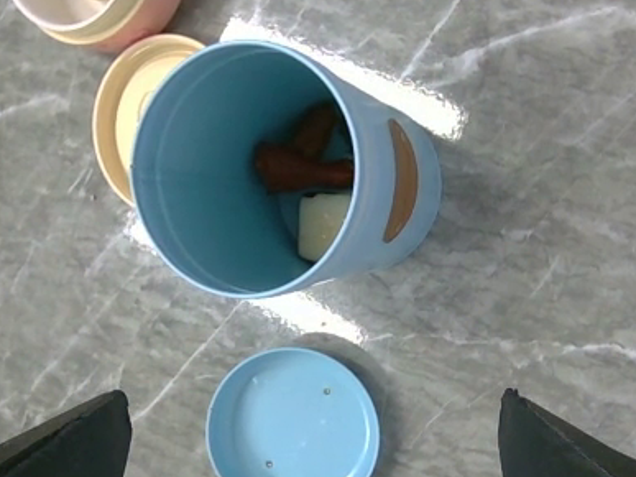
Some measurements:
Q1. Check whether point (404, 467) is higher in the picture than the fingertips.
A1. no

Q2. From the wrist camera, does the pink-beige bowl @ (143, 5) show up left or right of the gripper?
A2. left

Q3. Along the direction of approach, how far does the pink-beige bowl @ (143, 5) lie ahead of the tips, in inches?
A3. 12.7

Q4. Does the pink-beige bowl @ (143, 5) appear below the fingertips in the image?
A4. no

